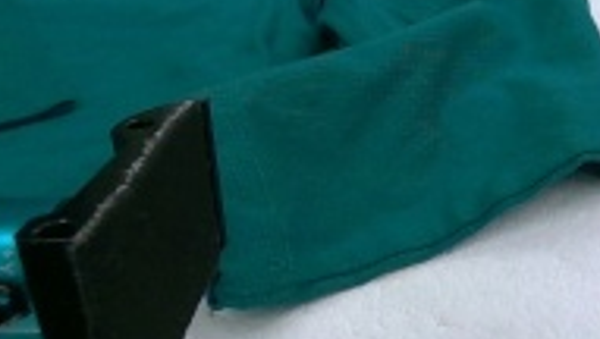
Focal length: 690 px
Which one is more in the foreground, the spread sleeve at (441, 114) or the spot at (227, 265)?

The spot at (227, 265).

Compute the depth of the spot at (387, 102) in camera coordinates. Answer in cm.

19.8 cm.

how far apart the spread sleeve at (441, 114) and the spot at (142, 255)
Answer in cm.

14.1 cm.

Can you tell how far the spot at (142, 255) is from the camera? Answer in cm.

8.9 cm.

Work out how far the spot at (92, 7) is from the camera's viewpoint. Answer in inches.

11.1 in.

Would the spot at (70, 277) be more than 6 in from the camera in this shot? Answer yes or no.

No.

